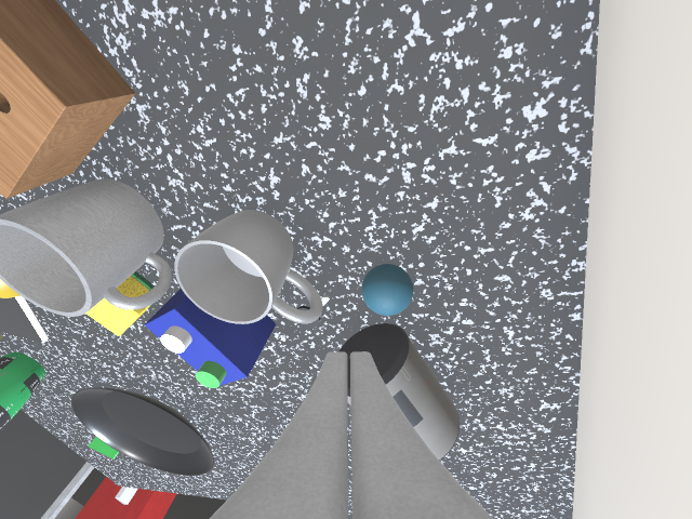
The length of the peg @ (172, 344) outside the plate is 1.0 centimetres.
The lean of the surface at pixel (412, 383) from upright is 30 deg.
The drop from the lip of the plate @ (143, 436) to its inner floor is 1.9 centimetres.
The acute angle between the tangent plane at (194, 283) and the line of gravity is 1 deg.
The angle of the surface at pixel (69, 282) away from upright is 2 deg.
